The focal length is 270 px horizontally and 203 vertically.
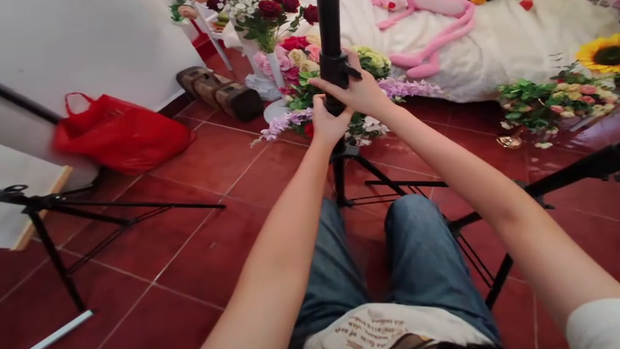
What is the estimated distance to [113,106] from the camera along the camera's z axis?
1321mm

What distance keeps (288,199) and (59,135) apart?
1.40 meters

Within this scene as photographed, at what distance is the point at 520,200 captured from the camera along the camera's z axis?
26.5 centimetres

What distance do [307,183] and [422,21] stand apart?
1.64m

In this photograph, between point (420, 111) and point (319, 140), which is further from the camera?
point (420, 111)

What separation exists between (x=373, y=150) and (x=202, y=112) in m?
1.18

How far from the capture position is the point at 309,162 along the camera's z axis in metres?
0.39

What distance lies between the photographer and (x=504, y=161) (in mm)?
1387

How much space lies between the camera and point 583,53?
3.176 ft

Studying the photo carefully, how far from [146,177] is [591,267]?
5.777ft

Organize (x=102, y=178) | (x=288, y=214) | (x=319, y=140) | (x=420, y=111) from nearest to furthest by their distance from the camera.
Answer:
(x=288, y=214) → (x=319, y=140) → (x=420, y=111) → (x=102, y=178)

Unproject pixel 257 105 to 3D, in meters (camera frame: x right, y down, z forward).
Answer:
(-0.305, -0.527, 1.569)

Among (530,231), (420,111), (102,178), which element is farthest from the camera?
(102,178)

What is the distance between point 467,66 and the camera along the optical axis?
3.863 ft

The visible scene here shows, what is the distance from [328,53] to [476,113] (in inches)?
73.14

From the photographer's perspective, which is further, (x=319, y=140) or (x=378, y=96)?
(x=319, y=140)

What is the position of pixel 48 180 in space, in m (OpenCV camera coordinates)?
(-0.875, 0.007, 1.127)

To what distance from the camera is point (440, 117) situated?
150.0cm

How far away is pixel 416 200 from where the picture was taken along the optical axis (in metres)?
0.69

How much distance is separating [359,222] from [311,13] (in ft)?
3.81

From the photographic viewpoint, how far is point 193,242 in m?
1.38

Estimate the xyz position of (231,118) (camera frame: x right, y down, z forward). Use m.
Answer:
(-0.479, -0.467, 1.734)
